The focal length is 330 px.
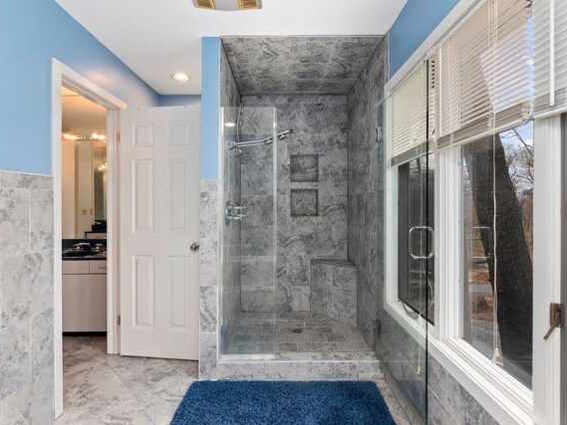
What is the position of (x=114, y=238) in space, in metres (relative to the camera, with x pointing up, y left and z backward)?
(-0.23, 1.48, -2.93)

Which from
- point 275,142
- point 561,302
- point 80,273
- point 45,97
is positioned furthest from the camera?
point 80,273

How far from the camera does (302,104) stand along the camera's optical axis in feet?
12.4

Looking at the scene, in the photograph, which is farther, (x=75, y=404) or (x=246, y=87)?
(x=246, y=87)

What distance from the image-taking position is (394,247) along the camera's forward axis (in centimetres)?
219

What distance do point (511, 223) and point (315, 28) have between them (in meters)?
1.89

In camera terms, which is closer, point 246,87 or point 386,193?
point 386,193

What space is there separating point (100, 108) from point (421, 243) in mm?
3520

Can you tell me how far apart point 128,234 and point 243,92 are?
1.97 metres

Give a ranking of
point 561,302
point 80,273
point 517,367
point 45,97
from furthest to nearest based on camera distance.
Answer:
point 80,273 → point 45,97 → point 517,367 → point 561,302

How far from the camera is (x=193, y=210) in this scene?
2799 millimetres

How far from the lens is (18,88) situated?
1.81 meters

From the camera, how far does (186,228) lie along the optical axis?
2.82 meters

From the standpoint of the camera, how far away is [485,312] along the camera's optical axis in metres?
1.43

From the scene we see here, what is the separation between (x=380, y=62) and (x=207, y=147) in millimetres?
1489

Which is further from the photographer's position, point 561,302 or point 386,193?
point 386,193

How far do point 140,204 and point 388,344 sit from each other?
2.29 metres

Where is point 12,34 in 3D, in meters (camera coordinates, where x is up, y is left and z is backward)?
(0.93, 1.41, -1.76)

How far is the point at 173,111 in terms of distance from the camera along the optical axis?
9.25ft

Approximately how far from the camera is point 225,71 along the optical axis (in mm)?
2753

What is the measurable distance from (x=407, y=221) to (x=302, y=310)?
2078 millimetres

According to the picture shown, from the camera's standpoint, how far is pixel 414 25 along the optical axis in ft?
6.25

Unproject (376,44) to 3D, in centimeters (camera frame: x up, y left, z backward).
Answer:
(133, -74, -257)
